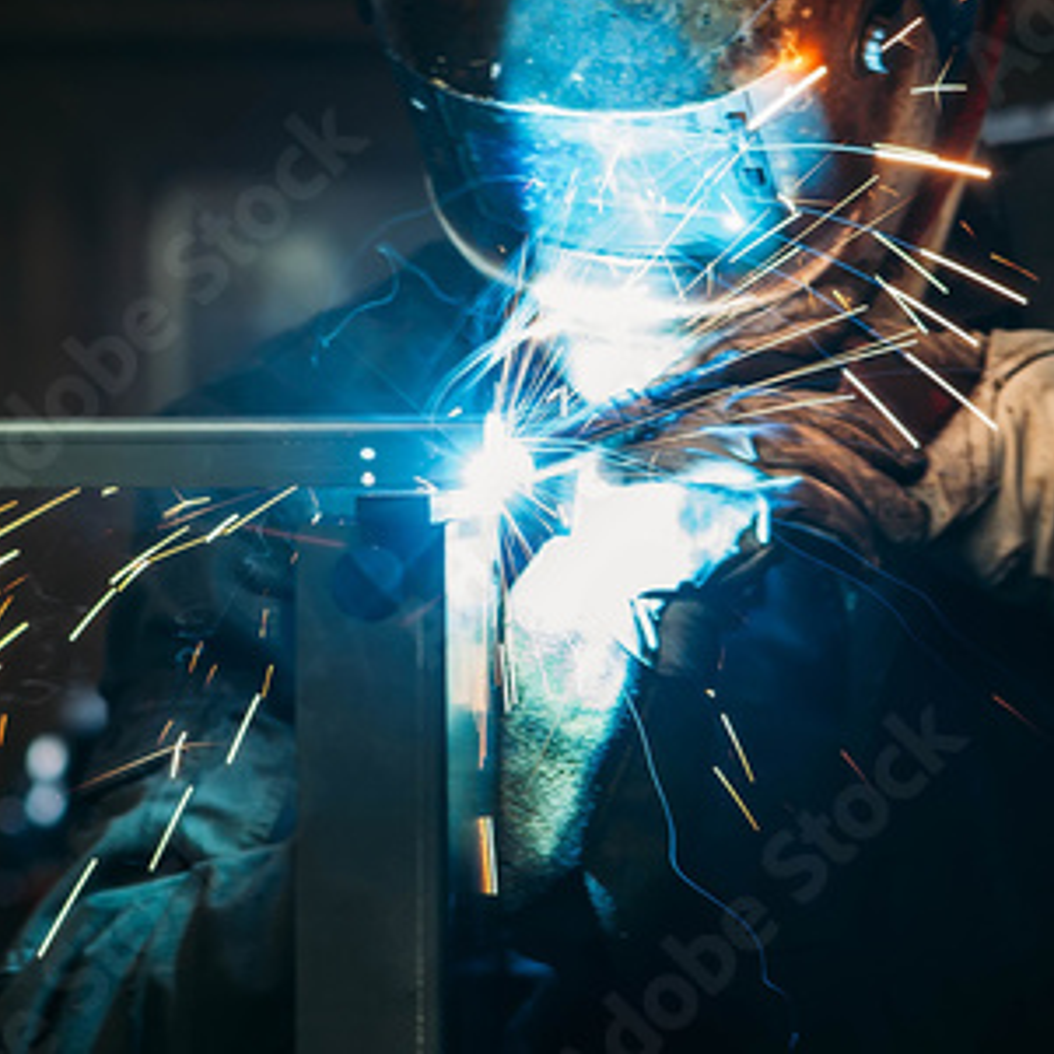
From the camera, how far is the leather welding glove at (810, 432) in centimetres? 84.3 centimeters.
